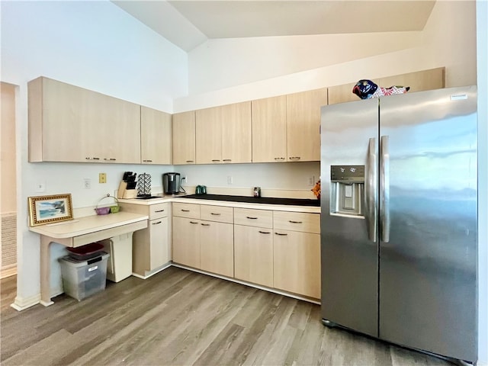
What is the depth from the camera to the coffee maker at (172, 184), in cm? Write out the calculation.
Edge pixels: (171, 172), (171, 194)
Real size across the view ~ 35.4 cm
Size in pixels = 194 - 172 = 22 px
Focal length ~ 220 px
Depth = focal length * real size / size in pixels = 220 * 35.4 / 22 = 354.0 cm
